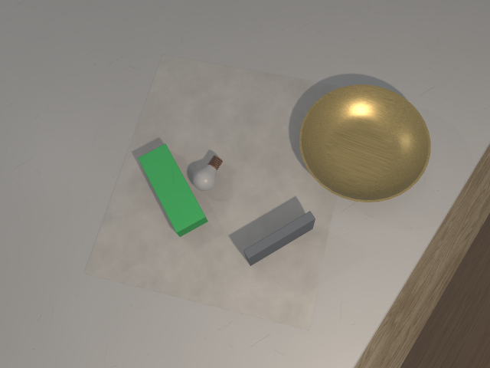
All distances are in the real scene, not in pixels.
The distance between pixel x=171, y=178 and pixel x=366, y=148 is 28.6cm.
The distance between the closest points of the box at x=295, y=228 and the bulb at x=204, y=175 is 10.9cm.
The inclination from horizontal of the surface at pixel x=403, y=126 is 42 deg.
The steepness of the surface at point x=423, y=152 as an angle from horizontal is 60 deg.
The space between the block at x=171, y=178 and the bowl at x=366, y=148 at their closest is 15.3cm.
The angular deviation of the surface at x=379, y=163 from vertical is 90 deg.
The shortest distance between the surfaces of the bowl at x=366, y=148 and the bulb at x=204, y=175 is 11.3cm.
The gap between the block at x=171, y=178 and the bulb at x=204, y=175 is 0.7cm.
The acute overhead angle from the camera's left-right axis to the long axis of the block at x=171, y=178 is 61 deg.
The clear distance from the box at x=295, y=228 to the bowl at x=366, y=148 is 4.1cm.
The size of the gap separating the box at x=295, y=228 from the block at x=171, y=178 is 7.6cm.
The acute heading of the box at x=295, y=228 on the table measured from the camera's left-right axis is 30 deg.
